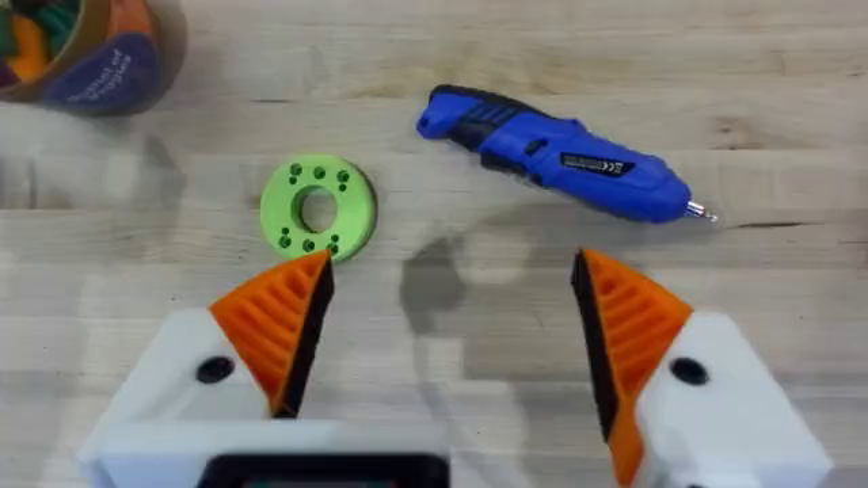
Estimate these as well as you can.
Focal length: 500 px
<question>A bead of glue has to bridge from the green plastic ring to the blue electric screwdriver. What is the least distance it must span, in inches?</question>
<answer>2.1</answer>
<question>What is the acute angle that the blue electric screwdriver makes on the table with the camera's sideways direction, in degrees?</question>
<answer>22</answer>
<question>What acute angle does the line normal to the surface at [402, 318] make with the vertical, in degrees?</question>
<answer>0</answer>
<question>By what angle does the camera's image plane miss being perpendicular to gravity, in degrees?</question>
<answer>6</answer>
